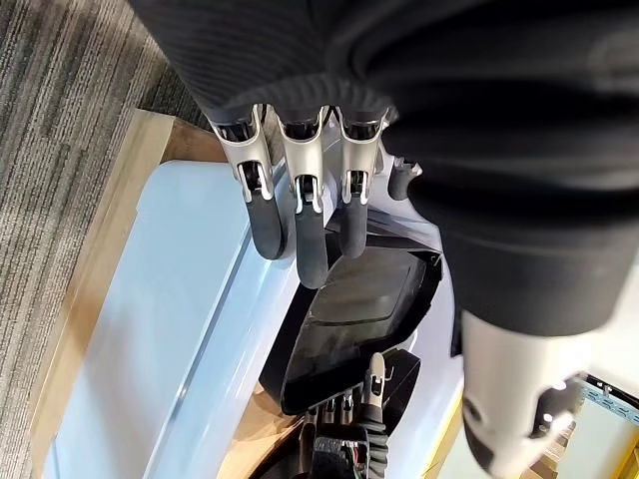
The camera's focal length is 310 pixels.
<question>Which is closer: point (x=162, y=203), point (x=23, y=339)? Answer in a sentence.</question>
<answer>Point (x=162, y=203) is nearer.</answer>
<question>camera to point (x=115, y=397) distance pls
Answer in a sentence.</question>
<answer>I'd estimate 278 mm.</answer>
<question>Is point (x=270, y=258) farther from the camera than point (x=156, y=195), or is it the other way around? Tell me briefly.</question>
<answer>Point (x=156, y=195).</answer>
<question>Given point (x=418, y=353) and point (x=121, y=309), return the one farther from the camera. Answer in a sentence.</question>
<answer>It's point (x=418, y=353).</answer>
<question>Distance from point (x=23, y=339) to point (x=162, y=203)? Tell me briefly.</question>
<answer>About 368 mm apart.</answer>
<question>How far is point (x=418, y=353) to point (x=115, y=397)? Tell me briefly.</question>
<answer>Around 363 mm, point to point.</answer>
